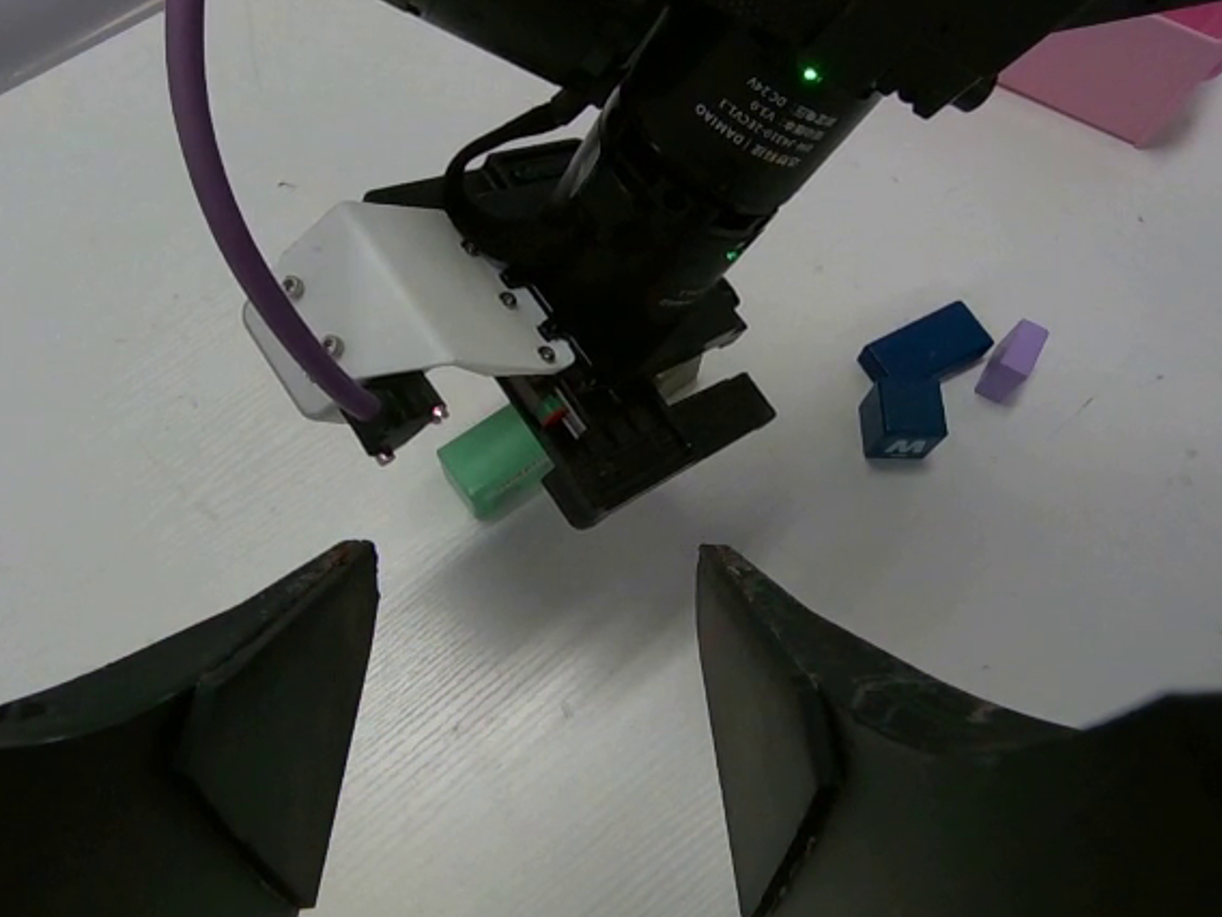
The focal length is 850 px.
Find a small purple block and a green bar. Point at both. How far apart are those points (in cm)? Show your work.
Small purple block: at (1012, 358), depth ≈ 39.7 cm
Green bar: at (493, 466), depth ≈ 38.2 cm
Offset in the image plane ≈ 24.9 cm
Depth offset = 39.7 - 38.2 = 1.5 cm
Total distance = sqrt(offset in the image plane^2 + depth offset^2) = sqrt(24.9^2 + 1.5^2) = 24.9 cm
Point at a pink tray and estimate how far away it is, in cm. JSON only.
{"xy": [1139, 72], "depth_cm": 44.8}
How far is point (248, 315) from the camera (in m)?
0.220
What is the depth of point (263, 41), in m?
0.517
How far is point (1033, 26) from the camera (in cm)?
14.5
